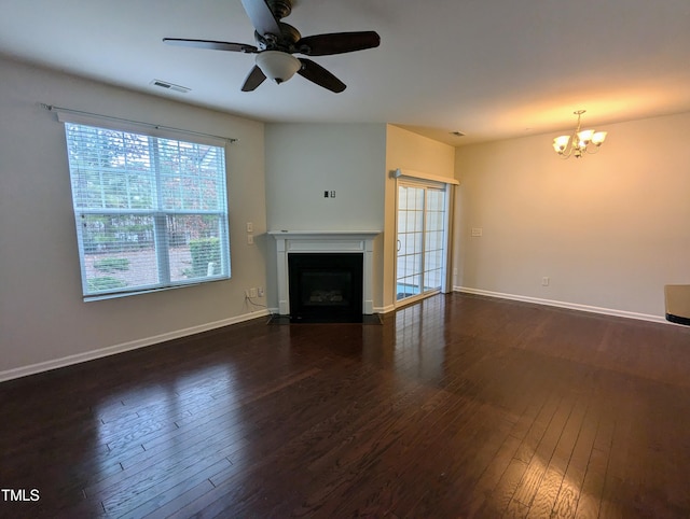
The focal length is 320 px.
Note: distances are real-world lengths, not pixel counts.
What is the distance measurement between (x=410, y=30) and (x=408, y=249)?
3430 millimetres

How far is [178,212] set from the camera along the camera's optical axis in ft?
12.0

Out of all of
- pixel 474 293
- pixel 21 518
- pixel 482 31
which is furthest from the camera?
pixel 474 293

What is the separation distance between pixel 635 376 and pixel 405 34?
135 inches

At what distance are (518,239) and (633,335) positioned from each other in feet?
6.68

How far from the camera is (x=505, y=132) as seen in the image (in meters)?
4.88

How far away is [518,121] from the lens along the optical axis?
4.23m

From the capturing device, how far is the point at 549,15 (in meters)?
2.00

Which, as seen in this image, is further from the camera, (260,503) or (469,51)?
(469,51)

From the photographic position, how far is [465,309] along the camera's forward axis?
4910 mm

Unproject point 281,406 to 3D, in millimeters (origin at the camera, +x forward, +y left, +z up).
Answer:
(2373, 468, -1092)

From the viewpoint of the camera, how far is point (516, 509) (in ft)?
4.99

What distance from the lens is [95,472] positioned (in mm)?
1769

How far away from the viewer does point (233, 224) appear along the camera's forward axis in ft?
13.6

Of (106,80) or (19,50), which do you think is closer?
(19,50)

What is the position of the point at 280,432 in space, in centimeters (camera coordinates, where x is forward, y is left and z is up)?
(209, 42, -113)

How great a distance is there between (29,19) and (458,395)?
3.94m

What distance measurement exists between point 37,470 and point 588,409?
3529mm

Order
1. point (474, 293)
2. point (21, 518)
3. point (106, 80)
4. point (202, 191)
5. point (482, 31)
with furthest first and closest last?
1. point (474, 293)
2. point (202, 191)
3. point (106, 80)
4. point (482, 31)
5. point (21, 518)

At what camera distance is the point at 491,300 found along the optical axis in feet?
17.7

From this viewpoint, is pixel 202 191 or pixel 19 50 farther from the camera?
pixel 202 191

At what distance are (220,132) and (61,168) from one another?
5.35 feet

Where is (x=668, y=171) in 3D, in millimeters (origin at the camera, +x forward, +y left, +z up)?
(4039, -4092, 1110)
